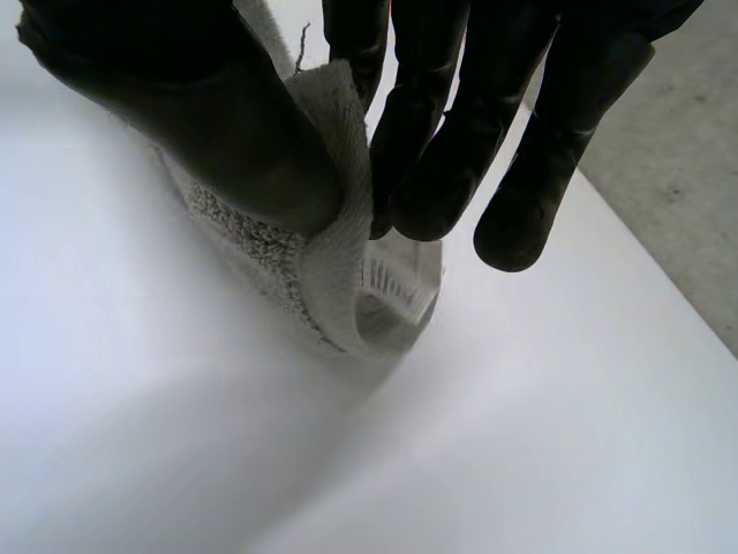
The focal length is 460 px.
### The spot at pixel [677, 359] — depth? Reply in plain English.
The camera's distance to the spot at pixel [677, 359] comes out to 53.4 cm.

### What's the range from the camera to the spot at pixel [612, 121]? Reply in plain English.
The spot at pixel [612, 121] is at a depth of 65.6 cm.

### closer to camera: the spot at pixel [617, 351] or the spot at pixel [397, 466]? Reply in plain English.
Checking the spot at pixel [617, 351] against the spot at pixel [397, 466], the one with less depth is the spot at pixel [397, 466].

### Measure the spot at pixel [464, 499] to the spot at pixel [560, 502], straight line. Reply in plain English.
As the crow flies, the spot at pixel [464, 499] to the spot at pixel [560, 502] is 8.5 cm.

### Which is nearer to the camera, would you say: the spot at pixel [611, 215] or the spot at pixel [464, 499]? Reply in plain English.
Depth-wise, of the spot at pixel [611, 215] and the spot at pixel [464, 499], the nearer is the spot at pixel [464, 499].

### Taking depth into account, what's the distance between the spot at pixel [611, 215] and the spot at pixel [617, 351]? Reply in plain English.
The spot at pixel [617, 351] lies at a distance from the spot at pixel [611, 215] of about 25.6 cm.

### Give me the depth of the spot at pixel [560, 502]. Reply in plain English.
The distance from the camera to the spot at pixel [560, 502] is 33.9 cm.

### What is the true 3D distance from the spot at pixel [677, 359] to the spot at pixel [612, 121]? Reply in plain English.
Straight-line distance, the spot at pixel [677, 359] to the spot at pixel [612, 121]: 34.5 cm.

